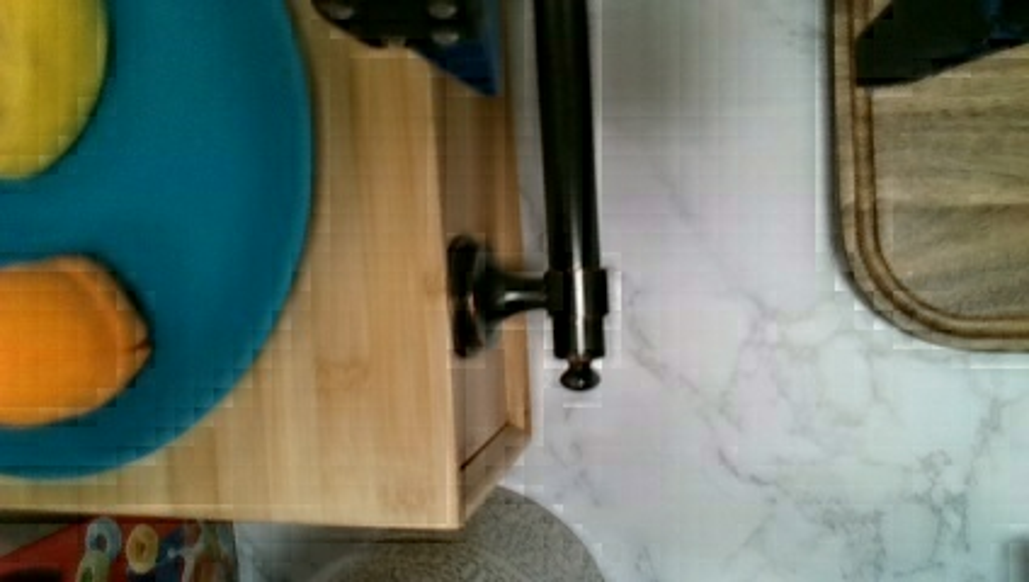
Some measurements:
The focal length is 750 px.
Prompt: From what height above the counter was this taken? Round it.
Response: 38cm

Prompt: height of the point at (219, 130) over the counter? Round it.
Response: 14cm

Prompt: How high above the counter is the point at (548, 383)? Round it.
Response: 0cm

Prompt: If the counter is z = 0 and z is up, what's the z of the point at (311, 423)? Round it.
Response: 13cm

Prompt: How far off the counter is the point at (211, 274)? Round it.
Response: 14cm

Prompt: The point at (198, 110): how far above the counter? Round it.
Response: 14cm

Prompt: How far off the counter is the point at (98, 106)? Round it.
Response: 14cm

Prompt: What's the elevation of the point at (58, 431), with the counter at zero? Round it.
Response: 15cm

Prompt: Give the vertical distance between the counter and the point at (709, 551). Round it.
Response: 0cm

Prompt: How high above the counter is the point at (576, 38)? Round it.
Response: 9cm

